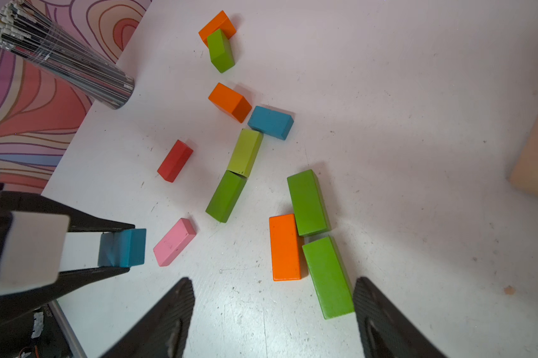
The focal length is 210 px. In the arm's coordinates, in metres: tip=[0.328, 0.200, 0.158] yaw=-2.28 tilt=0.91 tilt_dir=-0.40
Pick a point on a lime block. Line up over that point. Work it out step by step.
Lime block: pixel (245, 151)
Spot straight below the gripper: (323, 275)
Gap right in the image ≈ -0.098 m
Gap up in the image ≈ 0.140 m
Image right, in the arm's axes = (cos(yaw), sin(yaw)) = (cos(-2.28), sin(-2.28)) = (-0.651, -0.759)
Image up, in the arm's axes = (-sin(yaw), cos(yaw)) = (0.759, -0.651)
Move = gap right × image right + gap up × image up = -0.098 × (-0.651, -0.759) + 0.140 × (0.759, -0.651) = (0.170, -0.017) m
New position = tip + move = (0.328, 0.200) + (0.170, -0.017) = (0.498, 0.183) m
Distance to move = √(0.170² + (-0.017)²) = 0.171 m
Lined up before moving (within 0.02 m)? 0.171 ≥ 0.02, so no
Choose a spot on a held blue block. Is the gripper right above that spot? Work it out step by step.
Held blue block: pixel (128, 246)
Spot straight below the gripper: (323, 275)
Gap right in the image ≈ -0.158 m
Gap up in the image ≈ 0.021 m
Image right, in the arm's axes = (cos(yaw), sin(yaw)) = (cos(-2.28), sin(-2.28)) = (-0.651, -0.759)
Image up, in the arm's axes = (-sin(yaw), cos(yaw)) = (0.759, -0.651)
Move = gap right × image right + gap up × image up = -0.158 × (-0.651, -0.759) + 0.021 × (0.759, -0.651) = (0.119, 0.106) m
New position = tip + move = (0.328, 0.200) + (0.119, 0.106) = (0.447, 0.306) m
Distance to move = √(0.119² + 0.106²) = 0.159 m
Lined up (within 0.02 m)? 0.159 ≥ 0.02, so no
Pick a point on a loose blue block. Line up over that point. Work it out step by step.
Loose blue block: pixel (271, 123)
Spot straight below the gripper: (323, 275)
Gap right in the image ≈ -0.060 m
Gap up in the image ≈ 0.173 m
Image right, in the arm's axes = (cos(yaw), sin(yaw)) = (cos(-2.28), sin(-2.28)) = (-0.651, -0.759)
Image up, in the arm's axes = (-sin(yaw), cos(yaw)) = (0.759, -0.651)
Move = gap right × image right + gap up × image up = -0.060 × (-0.651, -0.759) + 0.173 × (0.759, -0.651) = (0.170, -0.067) m
New position = tip + move = (0.328, 0.200) + (0.170, -0.067) = (0.498, 0.133) m
Distance to move = √(0.170² + (-0.067)²) = 0.183 m
Lined up before moving (within 0.02 m)? 0.183 ≥ 0.02, so no
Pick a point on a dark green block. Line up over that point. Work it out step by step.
Dark green block: pixel (226, 195)
Spot straight below the gripper: (323, 275)
Gap right in the image ≈ -0.123 m
Gap up in the image ≈ 0.085 m
Image right, in the arm's axes = (cos(yaw), sin(yaw)) = (cos(-2.28), sin(-2.28)) = (-0.651, -0.759)
Image up, in the arm's axes = (-sin(yaw), cos(yaw)) = (0.759, -0.651)
Move = gap right × image right + gap up × image up = -0.123 × (-0.651, -0.759) + 0.085 × (0.759, -0.651) = (0.145, 0.038) m
New position = tip + move = (0.328, 0.200) + (0.145, 0.038) = (0.473, 0.238) m
Distance to move = √(0.145² + 0.038²) = 0.150 m
Lined up before moving (within 0.02 m)? 0.150 ≥ 0.02, so no
